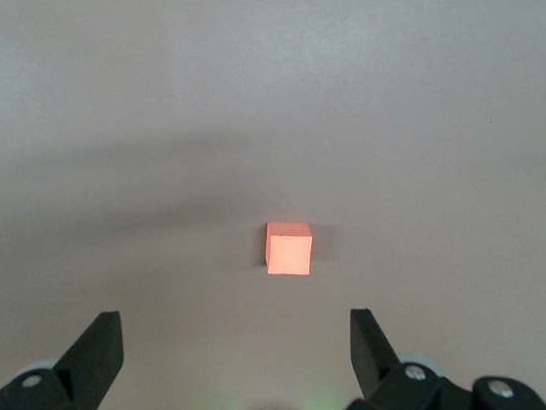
Query: Along the approach direction, how far is the small matte orange foam cube located at (287, 238) past the fingertips?
Result: About 0.383 m
Query: Side of the small matte orange foam cube located at (287, 238) with respect to the end effector: left or right?
Result: Right
